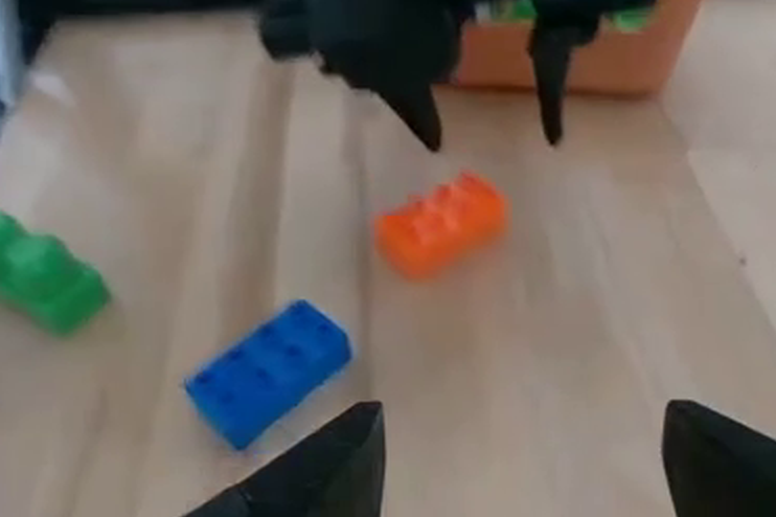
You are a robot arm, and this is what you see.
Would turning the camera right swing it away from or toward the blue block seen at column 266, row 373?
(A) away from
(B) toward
A
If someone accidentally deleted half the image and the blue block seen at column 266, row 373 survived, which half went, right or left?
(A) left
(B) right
B
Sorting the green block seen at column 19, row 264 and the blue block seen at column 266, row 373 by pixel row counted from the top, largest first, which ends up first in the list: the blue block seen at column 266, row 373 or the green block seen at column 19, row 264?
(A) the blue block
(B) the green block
A
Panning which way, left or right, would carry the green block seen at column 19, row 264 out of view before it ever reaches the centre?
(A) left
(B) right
B
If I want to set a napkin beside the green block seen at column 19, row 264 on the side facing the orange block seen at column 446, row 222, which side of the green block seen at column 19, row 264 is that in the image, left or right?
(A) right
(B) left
A
